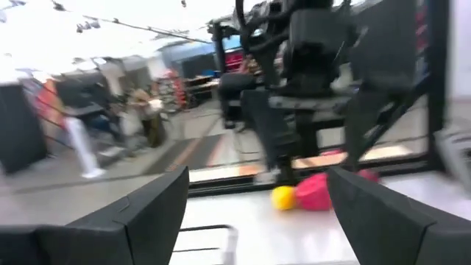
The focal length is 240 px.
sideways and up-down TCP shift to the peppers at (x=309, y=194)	14.4 centimetres to the right, then 24.2 centimetres down
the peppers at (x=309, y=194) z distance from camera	51.4 centimetres
